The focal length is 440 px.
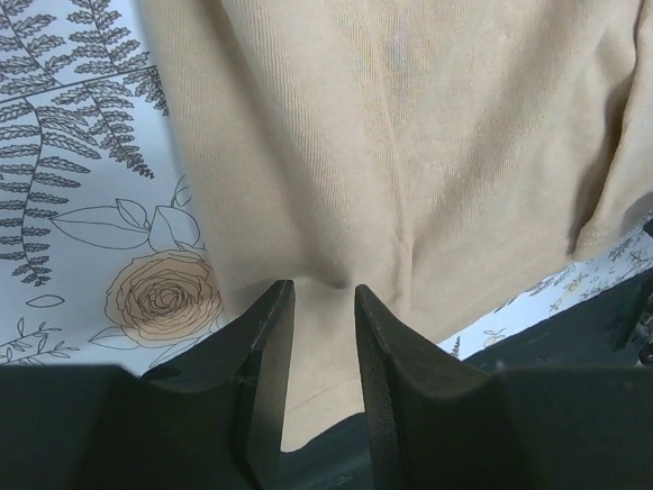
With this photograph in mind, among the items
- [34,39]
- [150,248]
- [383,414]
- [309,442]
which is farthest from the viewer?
[309,442]

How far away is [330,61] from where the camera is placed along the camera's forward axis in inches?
4.60

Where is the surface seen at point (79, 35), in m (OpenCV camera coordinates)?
(-0.057, -0.048, 0.099)

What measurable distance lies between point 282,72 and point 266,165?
0.03 m

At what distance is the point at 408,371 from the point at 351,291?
9.3 cm

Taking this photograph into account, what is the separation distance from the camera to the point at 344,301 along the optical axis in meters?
0.17

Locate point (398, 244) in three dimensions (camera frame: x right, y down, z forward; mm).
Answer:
(27, 0, 164)

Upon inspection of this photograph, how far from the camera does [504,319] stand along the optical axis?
9.88 inches

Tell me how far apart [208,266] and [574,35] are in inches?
5.88

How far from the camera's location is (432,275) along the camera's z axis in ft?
0.62

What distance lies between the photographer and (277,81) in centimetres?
11.2

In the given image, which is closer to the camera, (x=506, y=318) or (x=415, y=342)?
(x=415, y=342)

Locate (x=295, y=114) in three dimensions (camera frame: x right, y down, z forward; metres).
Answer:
(-0.008, -0.035, 0.118)

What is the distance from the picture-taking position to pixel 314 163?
0.13 m

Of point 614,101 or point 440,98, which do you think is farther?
point 614,101

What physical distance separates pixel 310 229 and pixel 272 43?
0.196 ft

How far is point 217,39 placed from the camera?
109 millimetres

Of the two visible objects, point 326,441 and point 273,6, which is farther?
point 326,441

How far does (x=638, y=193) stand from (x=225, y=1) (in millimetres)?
222

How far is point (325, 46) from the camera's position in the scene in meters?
0.11

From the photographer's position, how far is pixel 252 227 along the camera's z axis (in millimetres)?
141

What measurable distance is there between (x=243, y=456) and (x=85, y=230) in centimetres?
8.7

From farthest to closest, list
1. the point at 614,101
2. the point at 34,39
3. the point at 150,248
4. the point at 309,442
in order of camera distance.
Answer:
the point at 309,442 > the point at 614,101 > the point at 150,248 > the point at 34,39
